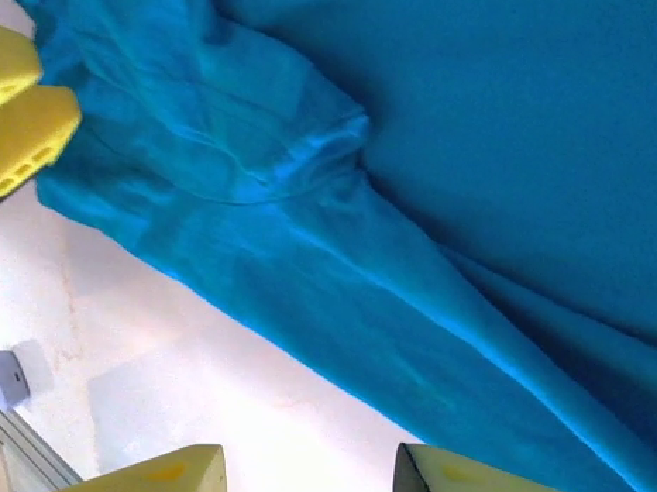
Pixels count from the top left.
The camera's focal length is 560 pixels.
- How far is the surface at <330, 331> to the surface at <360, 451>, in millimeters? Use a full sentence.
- In the real scene, the surface at <330, 331> and the surface at <360, 451> are separated by 61 mm, point to point.
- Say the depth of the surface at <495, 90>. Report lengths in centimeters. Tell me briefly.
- The surface at <495, 90> is at a depth of 16.3 cm.
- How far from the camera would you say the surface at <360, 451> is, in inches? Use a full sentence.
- The distance between the lens and the surface at <360, 451> is 9.6 in.
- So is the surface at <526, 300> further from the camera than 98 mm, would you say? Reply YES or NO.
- YES
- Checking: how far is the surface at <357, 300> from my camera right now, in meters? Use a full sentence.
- The z-distance from the camera to the surface at <357, 300> is 0.213 m.
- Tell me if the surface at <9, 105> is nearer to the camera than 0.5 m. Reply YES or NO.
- YES
